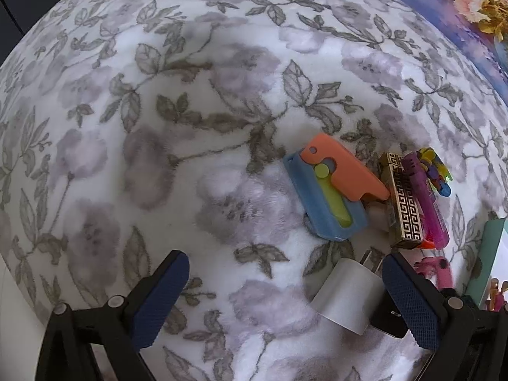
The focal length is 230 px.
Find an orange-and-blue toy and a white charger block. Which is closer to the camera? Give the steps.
Orange-and-blue toy: at (331, 181), depth ≈ 15.3 cm
White charger block: at (350, 295), depth ≈ 13.0 cm
Comparison: 13.0 < 15.3
Closer to the camera: white charger block
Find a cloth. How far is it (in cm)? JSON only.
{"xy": [139, 123], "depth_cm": 15.4}
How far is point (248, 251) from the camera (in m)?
0.150
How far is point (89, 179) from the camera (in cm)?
13.7
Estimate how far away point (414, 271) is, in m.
0.085
